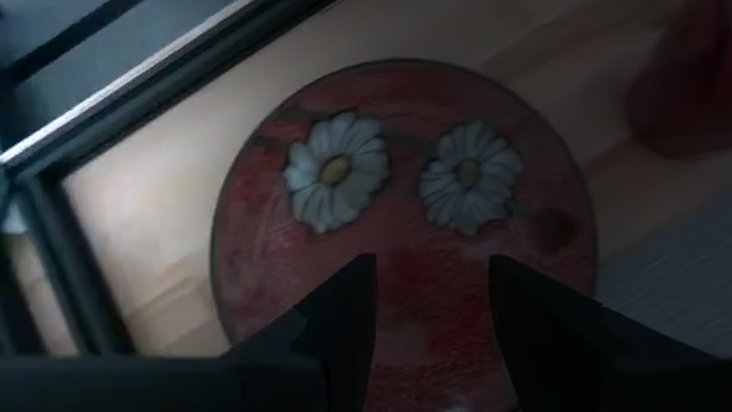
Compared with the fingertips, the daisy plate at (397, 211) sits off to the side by 12 mm left.
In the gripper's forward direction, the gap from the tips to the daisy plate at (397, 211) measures 140 mm.
